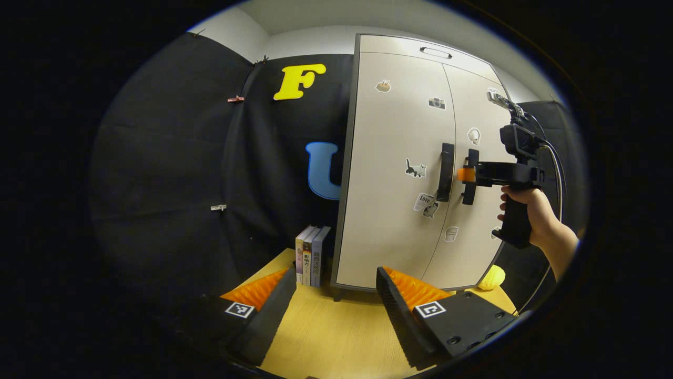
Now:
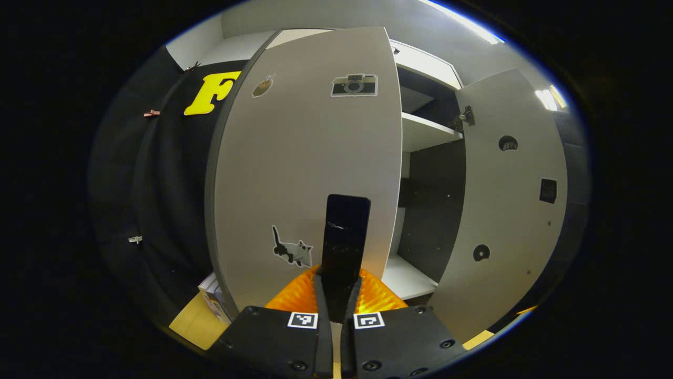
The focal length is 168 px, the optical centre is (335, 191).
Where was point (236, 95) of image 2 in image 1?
[357, 89]
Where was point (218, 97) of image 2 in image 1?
[305, 85]
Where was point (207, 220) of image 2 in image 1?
[349, 162]
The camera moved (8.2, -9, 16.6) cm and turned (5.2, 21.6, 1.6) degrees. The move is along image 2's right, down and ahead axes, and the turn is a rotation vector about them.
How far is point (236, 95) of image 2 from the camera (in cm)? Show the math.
Match in image 1: (357, 89)
Lens distortion: too large to triangulate
Depth by eye ≈ 19.4 cm
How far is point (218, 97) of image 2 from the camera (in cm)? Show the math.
Match in image 1: (305, 85)
Lens distortion: too large to triangulate
Depth by eye ≈ 48.7 cm
